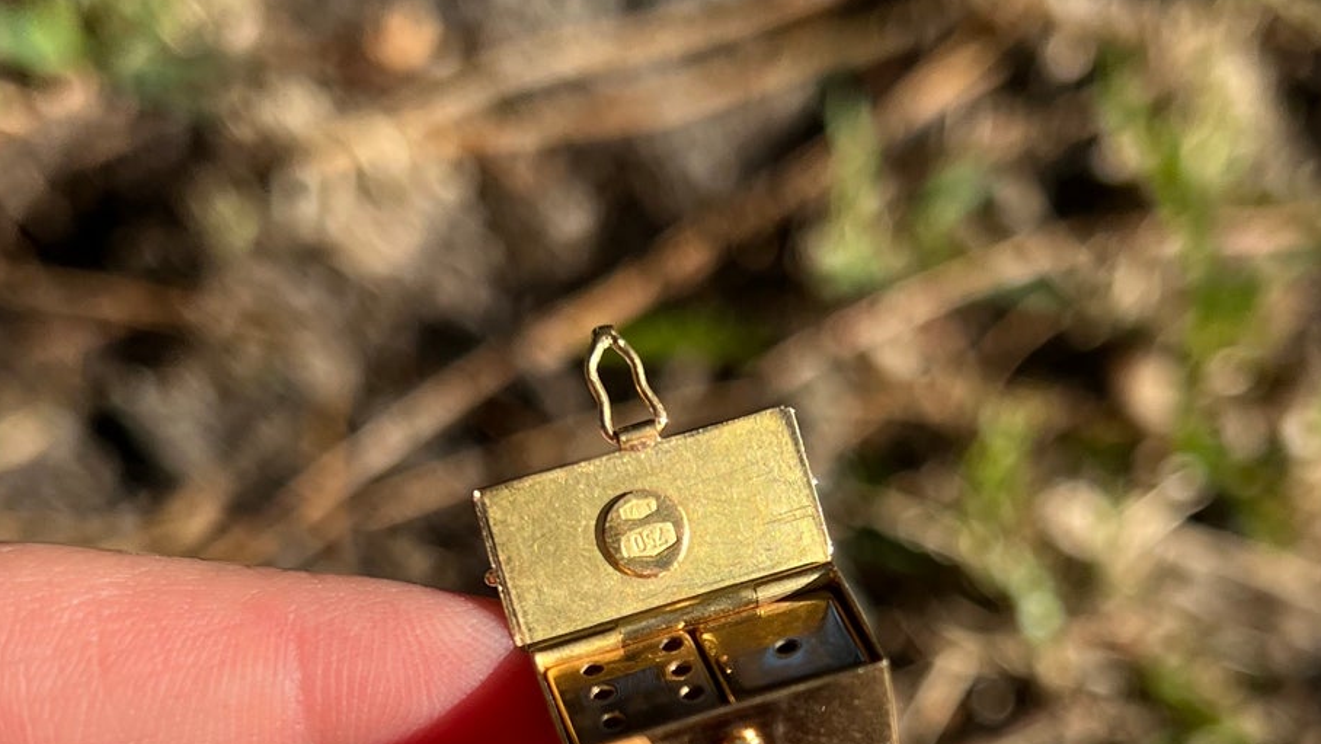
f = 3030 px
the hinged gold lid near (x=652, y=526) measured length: 0.5 inches
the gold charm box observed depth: 4.7 inches
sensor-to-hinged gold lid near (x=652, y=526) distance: 4.6 inches
